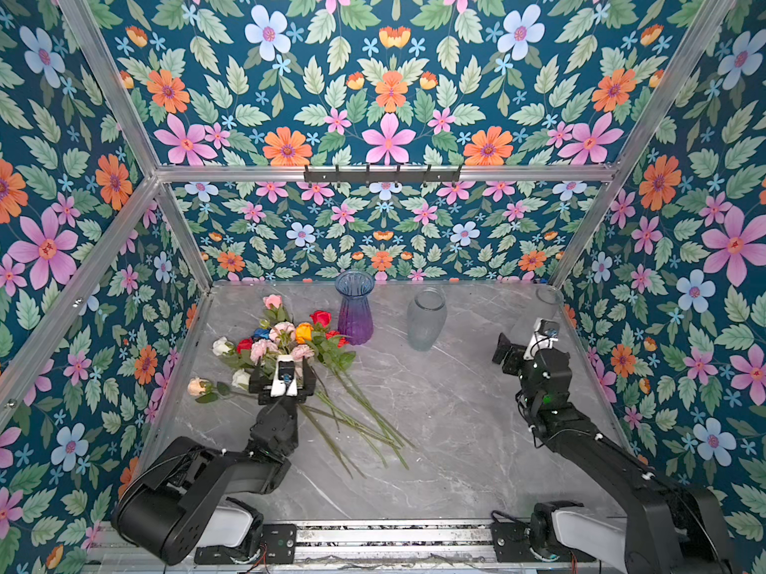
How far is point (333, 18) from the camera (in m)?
0.703
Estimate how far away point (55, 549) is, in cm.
67.1
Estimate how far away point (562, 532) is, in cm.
62.5
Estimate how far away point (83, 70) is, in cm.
73.2
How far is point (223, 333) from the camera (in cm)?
109.0
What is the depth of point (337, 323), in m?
1.042
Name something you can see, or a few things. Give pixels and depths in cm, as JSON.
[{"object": "aluminium base rail", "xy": [384, 560], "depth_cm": 73.4}, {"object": "aluminium back crossbar", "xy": [386, 175], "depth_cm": 94.3}]
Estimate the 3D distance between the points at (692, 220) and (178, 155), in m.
1.172
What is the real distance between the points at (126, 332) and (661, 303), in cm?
125.4
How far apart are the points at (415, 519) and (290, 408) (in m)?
0.362
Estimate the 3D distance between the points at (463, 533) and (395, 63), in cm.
99.3
